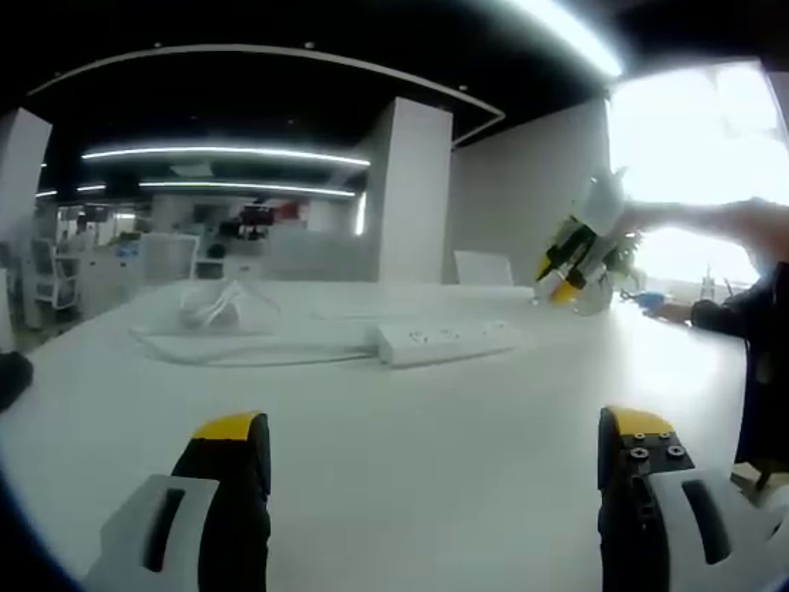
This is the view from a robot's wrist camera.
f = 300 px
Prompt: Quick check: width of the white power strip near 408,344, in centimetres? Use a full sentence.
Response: The white power strip near 408,344 measures 4.2 cm across.

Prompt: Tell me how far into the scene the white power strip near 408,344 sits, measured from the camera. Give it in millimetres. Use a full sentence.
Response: The distance from the camera to the white power strip near 408,344 is 315 mm.

